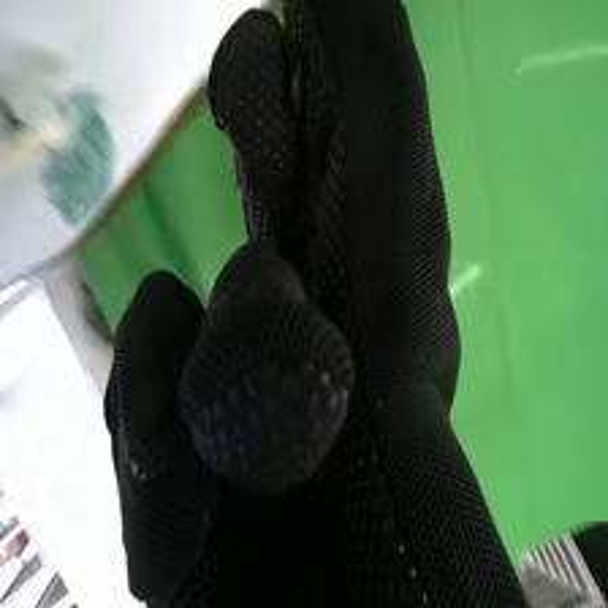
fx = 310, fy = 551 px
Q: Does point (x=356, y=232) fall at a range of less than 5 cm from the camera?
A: No.
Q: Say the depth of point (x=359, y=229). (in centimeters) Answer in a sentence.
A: Seen from the camera, point (x=359, y=229) lies at a depth of 6.8 cm.
